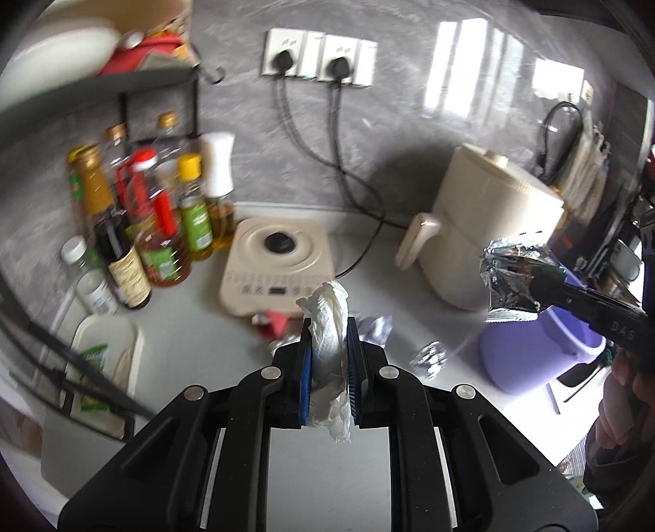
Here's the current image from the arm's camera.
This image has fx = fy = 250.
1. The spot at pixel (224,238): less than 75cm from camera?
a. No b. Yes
b
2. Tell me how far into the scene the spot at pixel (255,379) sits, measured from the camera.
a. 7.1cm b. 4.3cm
a
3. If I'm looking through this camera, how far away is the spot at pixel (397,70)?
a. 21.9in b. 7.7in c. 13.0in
c
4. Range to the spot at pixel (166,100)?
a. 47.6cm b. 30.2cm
b
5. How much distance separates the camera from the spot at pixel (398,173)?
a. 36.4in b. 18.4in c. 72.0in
b
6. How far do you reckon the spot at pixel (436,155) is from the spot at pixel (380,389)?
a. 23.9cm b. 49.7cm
b
